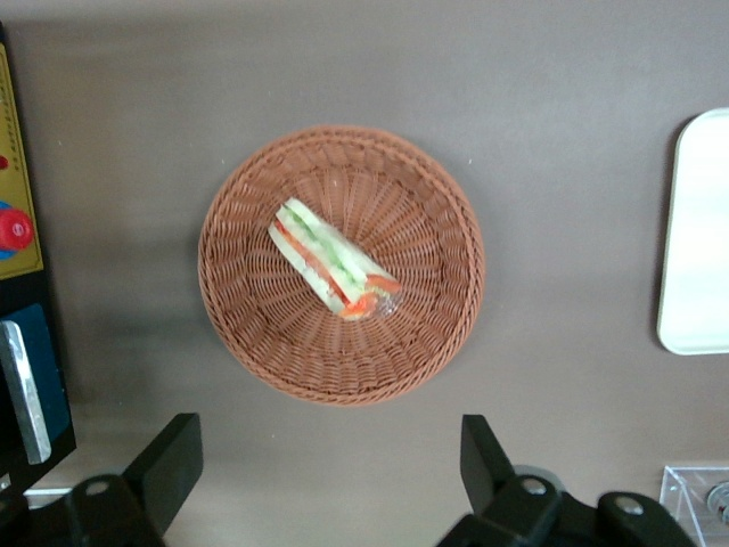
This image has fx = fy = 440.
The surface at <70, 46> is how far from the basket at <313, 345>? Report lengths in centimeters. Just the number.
41

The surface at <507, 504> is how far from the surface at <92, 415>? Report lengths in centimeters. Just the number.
62

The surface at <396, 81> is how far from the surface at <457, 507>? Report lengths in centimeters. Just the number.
53

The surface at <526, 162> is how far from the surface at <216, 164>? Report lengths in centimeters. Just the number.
34

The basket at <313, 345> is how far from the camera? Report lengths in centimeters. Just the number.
52

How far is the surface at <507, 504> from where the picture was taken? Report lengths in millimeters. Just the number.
98

